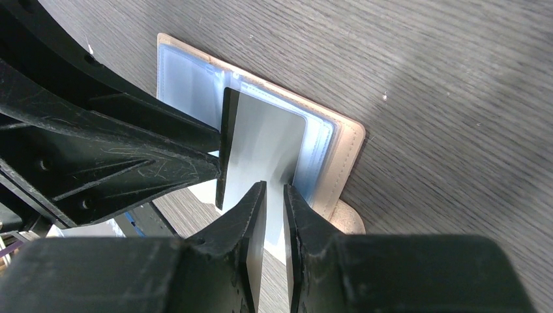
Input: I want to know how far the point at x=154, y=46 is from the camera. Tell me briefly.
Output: Somewhere near 20.9 centimetres.
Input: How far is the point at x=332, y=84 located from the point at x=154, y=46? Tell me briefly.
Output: About 15.2 centimetres apart.
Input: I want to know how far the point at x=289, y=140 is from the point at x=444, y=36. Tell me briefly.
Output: Estimated: 7.8 centimetres.
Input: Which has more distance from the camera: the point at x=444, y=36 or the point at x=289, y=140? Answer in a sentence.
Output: That would be the point at x=289, y=140.
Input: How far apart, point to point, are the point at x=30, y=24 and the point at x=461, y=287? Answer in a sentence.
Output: The distance is about 18.0 centimetres.
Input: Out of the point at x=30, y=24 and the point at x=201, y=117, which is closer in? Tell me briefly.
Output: The point at x=30, y=24, by the look of it.
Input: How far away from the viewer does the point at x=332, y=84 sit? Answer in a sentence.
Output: That's 12.6 centimetres.
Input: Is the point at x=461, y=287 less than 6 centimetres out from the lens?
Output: yep
